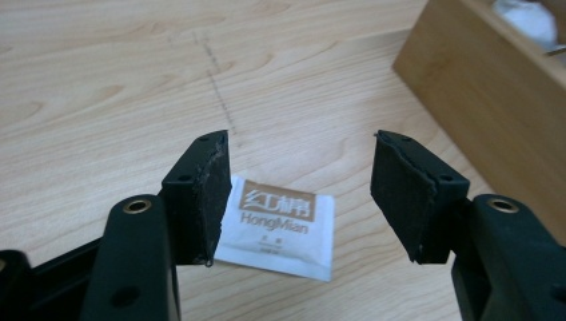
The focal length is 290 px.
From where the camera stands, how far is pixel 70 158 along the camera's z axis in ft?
0.572

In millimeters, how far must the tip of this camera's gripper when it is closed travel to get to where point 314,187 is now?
73

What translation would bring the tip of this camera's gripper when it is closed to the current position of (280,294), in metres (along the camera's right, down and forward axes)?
(-0.011, 0.067, 0.038)

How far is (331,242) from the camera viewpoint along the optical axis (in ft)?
0.543

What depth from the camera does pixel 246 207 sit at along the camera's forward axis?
17.0 cm

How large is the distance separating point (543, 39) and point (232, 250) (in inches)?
9.33

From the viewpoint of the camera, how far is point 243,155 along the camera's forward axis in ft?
0.617

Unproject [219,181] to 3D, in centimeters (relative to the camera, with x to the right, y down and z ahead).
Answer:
(-2.1, 0.7, 9.7)

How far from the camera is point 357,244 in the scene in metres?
0.167

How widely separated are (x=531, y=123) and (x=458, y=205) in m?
0.131

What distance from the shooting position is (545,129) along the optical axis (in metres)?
0.156

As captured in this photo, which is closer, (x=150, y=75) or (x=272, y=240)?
(x=272, y=240)

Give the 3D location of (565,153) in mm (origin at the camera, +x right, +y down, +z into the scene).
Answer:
(148, -4, 151)

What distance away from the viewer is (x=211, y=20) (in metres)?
0.255

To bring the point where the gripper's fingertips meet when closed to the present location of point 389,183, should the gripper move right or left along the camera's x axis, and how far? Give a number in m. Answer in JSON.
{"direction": "right", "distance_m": 0.026}

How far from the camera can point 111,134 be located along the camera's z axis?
0.609ft

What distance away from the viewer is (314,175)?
0.186 meters

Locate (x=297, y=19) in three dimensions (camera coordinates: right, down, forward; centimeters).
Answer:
(1.3, -13.2, 27.0)

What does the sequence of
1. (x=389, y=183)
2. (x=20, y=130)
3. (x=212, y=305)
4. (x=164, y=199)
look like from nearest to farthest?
(x=164, y=199)
(x=389, y=183)
(x=212, y=305)
(x=20, y=130)

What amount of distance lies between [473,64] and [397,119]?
0.058 meters

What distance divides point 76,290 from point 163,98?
164mm

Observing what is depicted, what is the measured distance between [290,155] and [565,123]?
0.484 feet

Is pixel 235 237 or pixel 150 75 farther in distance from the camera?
pixel 150 75

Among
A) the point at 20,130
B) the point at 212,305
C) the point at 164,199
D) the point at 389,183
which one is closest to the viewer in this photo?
the point at 164,199

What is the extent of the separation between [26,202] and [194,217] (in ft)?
0.467

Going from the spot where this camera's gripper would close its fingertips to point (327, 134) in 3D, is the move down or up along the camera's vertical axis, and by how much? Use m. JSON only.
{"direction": "up", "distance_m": 0.021}
